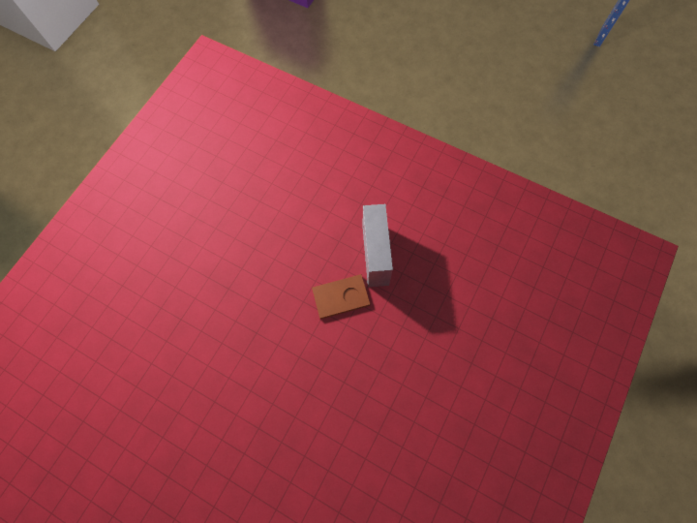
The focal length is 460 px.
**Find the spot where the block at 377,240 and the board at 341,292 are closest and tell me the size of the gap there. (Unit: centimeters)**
About 0.7 cm.

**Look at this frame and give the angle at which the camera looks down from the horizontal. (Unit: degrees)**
About 71°.

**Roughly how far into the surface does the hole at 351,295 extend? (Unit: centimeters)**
About 0.4 cm.

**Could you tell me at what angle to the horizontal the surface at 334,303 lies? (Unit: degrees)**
About 0°.

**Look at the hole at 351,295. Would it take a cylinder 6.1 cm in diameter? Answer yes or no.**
No.

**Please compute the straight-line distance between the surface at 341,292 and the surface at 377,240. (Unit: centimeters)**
About 14.2 cm.

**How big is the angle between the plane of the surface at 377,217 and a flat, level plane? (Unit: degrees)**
About 0°.

